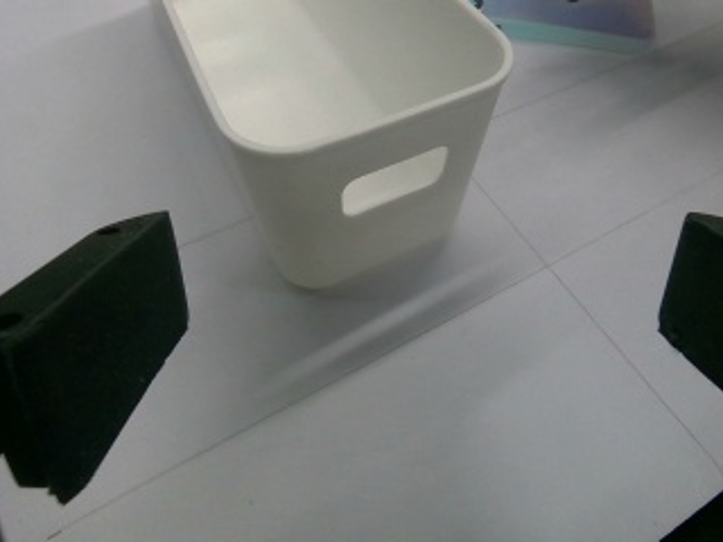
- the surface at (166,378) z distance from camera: 20.2 cm
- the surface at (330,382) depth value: 19.9 cm
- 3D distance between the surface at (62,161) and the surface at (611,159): 29.1 cm
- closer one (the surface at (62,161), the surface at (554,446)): the surface at (554,446)
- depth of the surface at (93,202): 25.0 cm
